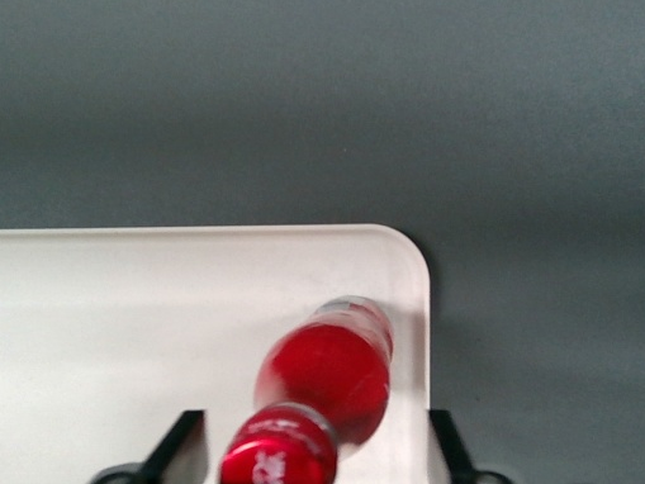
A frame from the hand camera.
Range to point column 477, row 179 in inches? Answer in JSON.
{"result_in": 11.4}

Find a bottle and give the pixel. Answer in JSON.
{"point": [326, 383]}

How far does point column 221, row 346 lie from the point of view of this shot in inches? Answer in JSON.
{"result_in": 11.9}

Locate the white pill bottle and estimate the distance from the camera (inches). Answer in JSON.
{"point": null, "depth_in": null}

